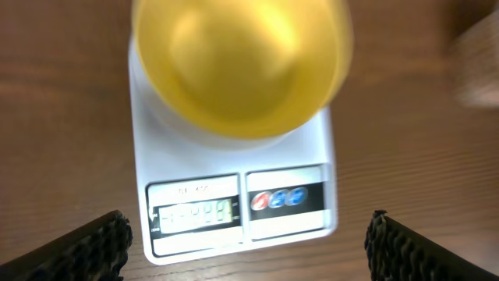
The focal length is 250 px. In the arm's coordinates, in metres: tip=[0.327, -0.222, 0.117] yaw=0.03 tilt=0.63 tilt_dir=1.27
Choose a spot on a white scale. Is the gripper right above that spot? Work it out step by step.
White scale: at (238, 195)
Where the gripper would land: (219, 202)
Gap right in the picture ≈ 0.014 m
Gap up in the picture ≈ 0.006 m
Picture right, in the arm's axes = (cos(yaw), sin(yaw)) = (cos(0.03), sin(0.03)) = (1.000, 0.030)
Picture up, in the arm's axes = (-sin(yaw), cos(yaw)) = (-0.030, 1.000)
Move = gap right · picture right + gap up · picture up = 0.014 · (1.000, 0.030) + 0.006 · (-0.030, 1.000) = (0.014, 0.006) m
Target = tip + move = (0.327, -0.222) + (0.014, 0.006) = (0.341, -0.216) m
Length of the move = √(0.014² + 0.006²) = 0.015 m
Lined up (within 0.02 m)? 0.015 < 0.02, so yes
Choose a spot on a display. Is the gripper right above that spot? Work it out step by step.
Display: at (184, 217)
Where the gripper would land: (219, 202)
Gap right in the picture ≈ -0.025 m
Gap up in the picture ≈ -0.010 m
Picture right, in the arm's axes = (cos(yaw), sin(yaw)) = (cos(0.03), sin(0.03)) = (1.000, 0.030)
Picture up, in the arm's axes = (-sin(yaw), cos(yaw)) = (-0.030, 1.000)
Move = gap right · picture right + gap up · picture up = -0.025 · (1.000, 0.030) + (-0.010) · (-0.030, 1.000) = (-0.025, -0.011) m
Target = tip + move = (0.327, -0.222) + (-0.025, -0.011) = (0.302, -0.233) m
Length of the move = √((-0.025)² + (-0.011)²) = 0.027 m
Lined up (within 0.02 m)? 0.027 ≥ 0.02, so no
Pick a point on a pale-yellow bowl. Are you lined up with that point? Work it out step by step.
Pale-yellow bowl: at (245, 58)
Where the gripper would land: (219, 202)
Gap right in the picture ≈ 0.012 m
Gap up in the picture ≈ 0.103 m
Picture right, in the arm's axes = (cos(yaw), sin(yaw)) = (cos(0.03), sin(0.03)) = (1.000, 0.030)
Picture up, in the arm's axes = (-sin(yaw), cos(yaw)) = (-0.030, 1.000)
Move = gap right · picture right + gap up · picture up = 0.012 · (1.000, 0.030) + 0.103 · (-0.030, 1.000) = (0.009, 0.103) m
Target = tip + move = (0.327, -0.222) + (0.009, 0.103) = (0.336, -0.119) m
Length of the move = √(0.009² + 0.103²) = 0.103 m
Lined up (within 0.02 m)? 0.103 ≥ 0.02, so no
